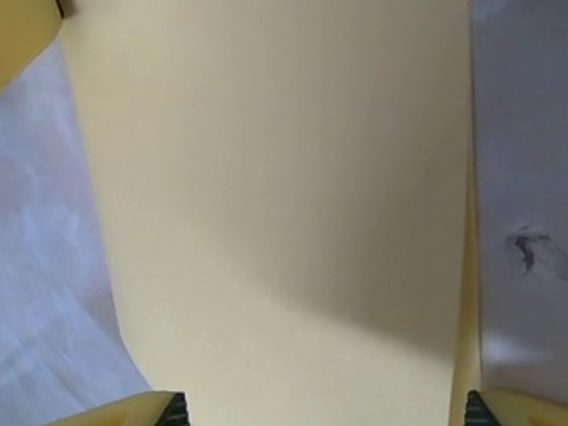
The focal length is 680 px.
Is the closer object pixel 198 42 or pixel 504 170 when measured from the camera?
pixel 504 170

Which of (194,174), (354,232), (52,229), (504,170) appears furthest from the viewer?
(52,229)

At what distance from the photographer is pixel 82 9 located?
0.132 meters

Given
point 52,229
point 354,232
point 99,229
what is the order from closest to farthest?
point 354,232, point 99,229, point 52,229

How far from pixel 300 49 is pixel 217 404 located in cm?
9.2

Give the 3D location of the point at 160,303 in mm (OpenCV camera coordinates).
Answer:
(-28, 20, 158)

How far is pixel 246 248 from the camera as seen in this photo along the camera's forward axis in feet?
0.397

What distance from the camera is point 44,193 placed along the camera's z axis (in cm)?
18.5

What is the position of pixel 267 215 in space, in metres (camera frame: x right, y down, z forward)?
(-0.003, 0.000, 0.113)

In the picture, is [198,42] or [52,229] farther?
[52,229]

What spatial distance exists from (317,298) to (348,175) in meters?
0.026

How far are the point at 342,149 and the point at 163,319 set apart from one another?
0.081 meters

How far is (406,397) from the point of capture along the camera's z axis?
10.5cm

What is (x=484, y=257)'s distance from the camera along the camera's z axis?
0.276 ft

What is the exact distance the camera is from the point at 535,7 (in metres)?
0.066

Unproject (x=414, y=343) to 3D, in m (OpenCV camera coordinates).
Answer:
(0.019, 0.019, 0.099)

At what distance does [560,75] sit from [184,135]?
7.1 cm

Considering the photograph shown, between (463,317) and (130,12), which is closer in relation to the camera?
(463,317)

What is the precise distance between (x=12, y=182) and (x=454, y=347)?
0.488 feet

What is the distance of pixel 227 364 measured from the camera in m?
0.144

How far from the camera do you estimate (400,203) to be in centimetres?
9.0

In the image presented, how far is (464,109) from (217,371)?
9.2 centimetres

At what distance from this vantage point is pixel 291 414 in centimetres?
13.3
